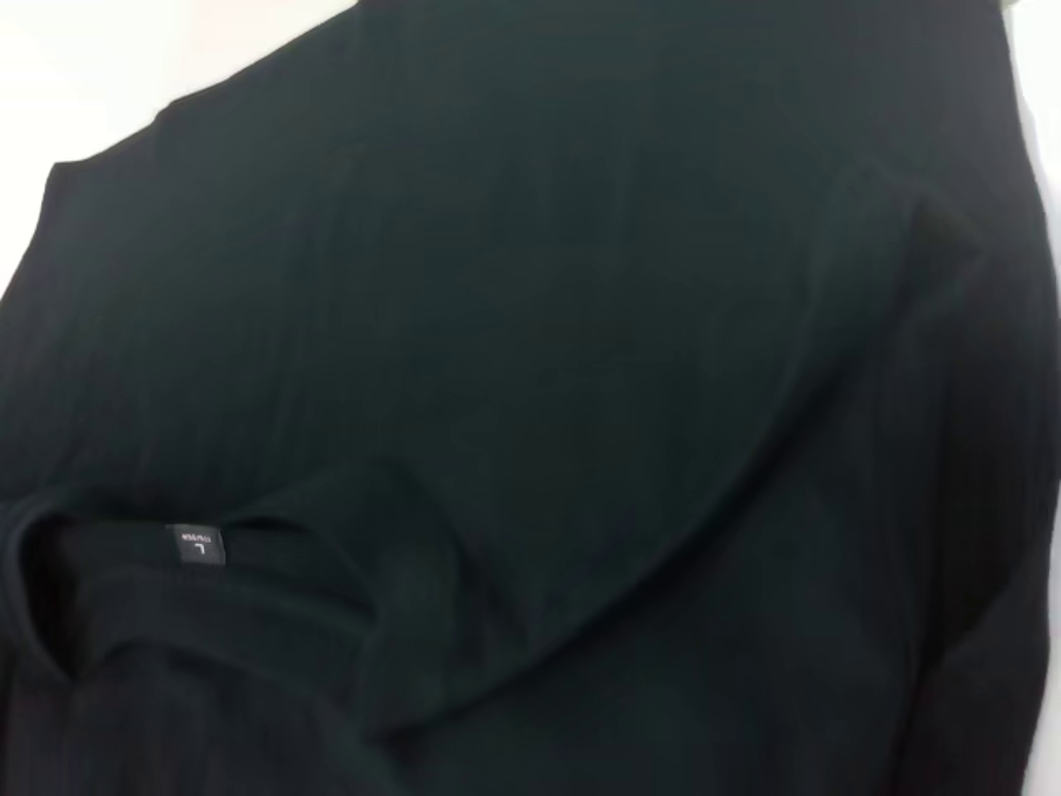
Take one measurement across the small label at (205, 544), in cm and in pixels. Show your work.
Real size ≈ 1.7 cm
Edges: (178, 544), (222, 544)
Size in pixels = 222 - 178 = 44 px
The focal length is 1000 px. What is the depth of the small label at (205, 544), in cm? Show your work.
Depth = focal length · real size / size in pixels = 1000 · 1.7 / 44 = 38.6 cm
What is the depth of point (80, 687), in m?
0.37
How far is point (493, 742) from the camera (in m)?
0.26
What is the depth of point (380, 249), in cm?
40.8
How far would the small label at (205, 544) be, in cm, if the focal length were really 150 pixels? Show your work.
Depth = focal length · real size / size in pixels = 150 · 1.7 / 44 = 5.8 cm
